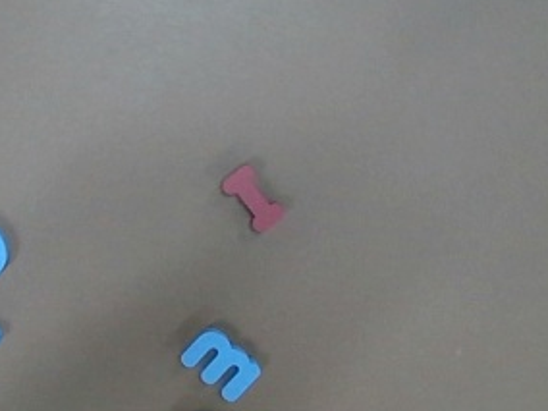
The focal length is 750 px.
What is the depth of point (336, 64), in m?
0.35
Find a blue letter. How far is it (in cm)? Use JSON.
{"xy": [232, 361], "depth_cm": 37.5}
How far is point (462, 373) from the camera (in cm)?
38.5
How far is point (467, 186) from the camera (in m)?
0.37
